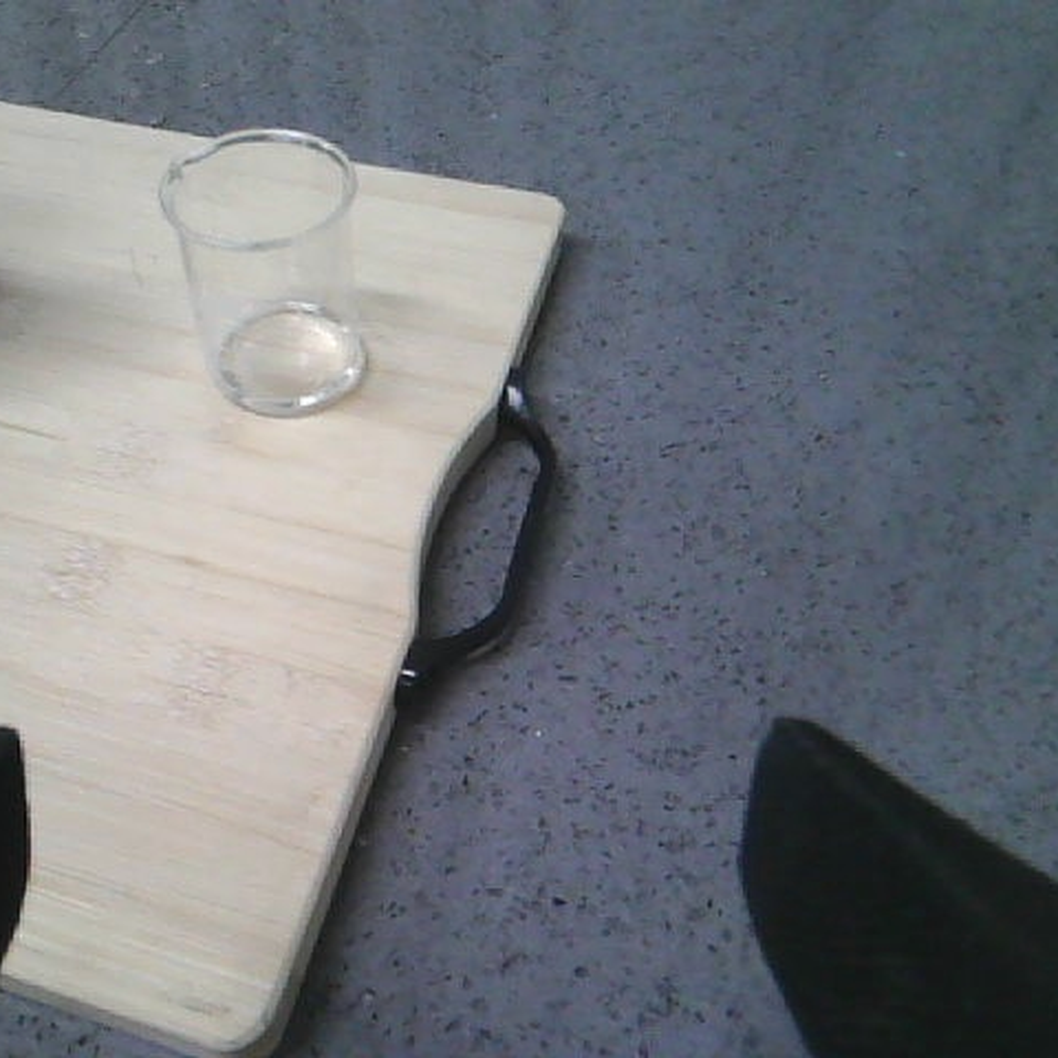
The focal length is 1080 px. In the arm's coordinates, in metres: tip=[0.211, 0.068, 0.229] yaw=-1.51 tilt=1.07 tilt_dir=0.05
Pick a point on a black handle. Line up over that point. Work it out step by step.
Black handle: at (433, 655)
Where the gripper would land: below the picture
Error right in the picture ≈ 0.007 m
Error up in the picture ≈ 0.087 m
Picture right, in the arm's axes = (cos(yaw), sin(yaw)) = (cos(-1.51), sin(-1.51)) = (0.061, -0.998)
Picture up, in the arm's axes = (-sin(yaw), cos(yaw)) = (0.998, 0.061)
Move = error right * picture right + error up * picture up = 0.007 * (0.061, -0.998) + 0.087 * (0.998, 0.061) = (0.087, -0.002) m
Target = tip + move = (0.211, 0.068) + (0.087, -0.002) = (0.298, 0.066) m
Length of the move = sqrt(0.087^2 + (-0.002)^2) = 0.087 m
Lined up before moving (within 0.02 m)? 0.087 >= 0.02, so no
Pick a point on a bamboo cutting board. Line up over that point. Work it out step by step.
Bamboo cutting board: at (36, 534)
Where the gripper would land: below the picture
Error right in the picture ≈ -0.091 m
Error up in the picture ≈ 0.124 m
Picture right, in the arm's axes = (cos(yaw), sin(yaw)) = (cos(-1.51), sin(-1.51)) = (0.061, -0.998)
Picture up, in the arm's axes = (-sin(yaw), cos(yaw)) = (0.998, 0.061)
Move = error right * picture right + error up * picture up = -0.091 * (0.061, -0.998) + 0.124 * (0.998, 0.061) = (0.118, 0.098) m
Target = tip + move = (0.211, 0.068) + (0.118, 0.098) = (0.329, 0.166) m
Length of the move = sqrt(0.118^2 + 0.098^2) = 0.153 m
Lined up before moving (within 0.02 m)? 0.153 >= 0.02, so no
